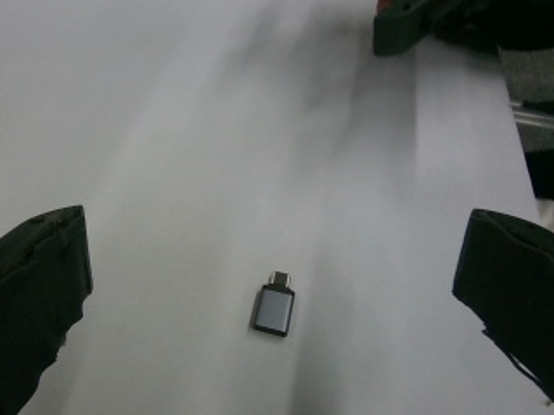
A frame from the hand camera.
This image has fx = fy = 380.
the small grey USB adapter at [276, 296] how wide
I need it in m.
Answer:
about 0.014 m
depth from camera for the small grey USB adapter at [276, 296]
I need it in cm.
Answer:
about 15.8 cm
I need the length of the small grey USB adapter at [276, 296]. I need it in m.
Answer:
about 0.027 m
